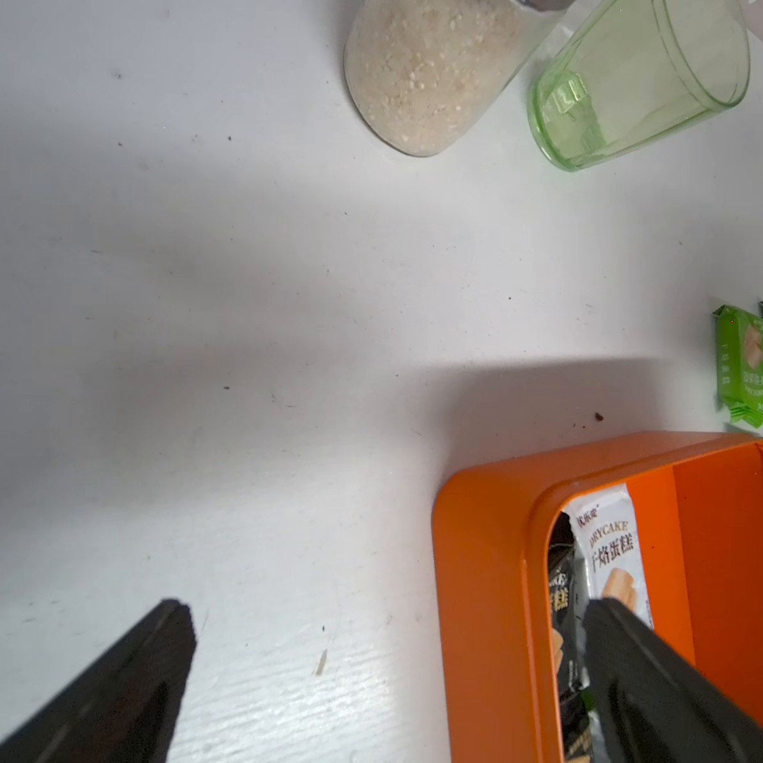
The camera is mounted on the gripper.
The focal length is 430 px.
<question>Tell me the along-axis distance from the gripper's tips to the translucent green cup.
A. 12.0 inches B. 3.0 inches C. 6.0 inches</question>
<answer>C. 6.0 inches</answer>
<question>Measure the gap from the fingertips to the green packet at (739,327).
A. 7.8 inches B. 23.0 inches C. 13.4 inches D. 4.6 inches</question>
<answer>C. 13.4 inches</answer>
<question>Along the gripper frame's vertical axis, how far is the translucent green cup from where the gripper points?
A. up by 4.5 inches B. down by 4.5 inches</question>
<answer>A. up by 4.5 inches</answer>
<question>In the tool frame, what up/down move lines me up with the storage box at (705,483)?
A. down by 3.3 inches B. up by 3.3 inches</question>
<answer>A. down by 3.3 inches</answer>
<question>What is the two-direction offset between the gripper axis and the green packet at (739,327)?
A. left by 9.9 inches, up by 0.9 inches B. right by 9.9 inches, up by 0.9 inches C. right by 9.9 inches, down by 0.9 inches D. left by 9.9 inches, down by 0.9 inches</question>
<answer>C. right by 9.9 inches, down by 0.9 inches</answer>
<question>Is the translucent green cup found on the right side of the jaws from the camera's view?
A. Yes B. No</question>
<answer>A. Yes</answer>
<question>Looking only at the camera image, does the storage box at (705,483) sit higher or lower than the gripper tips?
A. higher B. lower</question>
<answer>A. higher</answer>
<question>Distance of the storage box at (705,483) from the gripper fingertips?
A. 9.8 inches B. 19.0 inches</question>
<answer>A. 9.8 inches</answer>
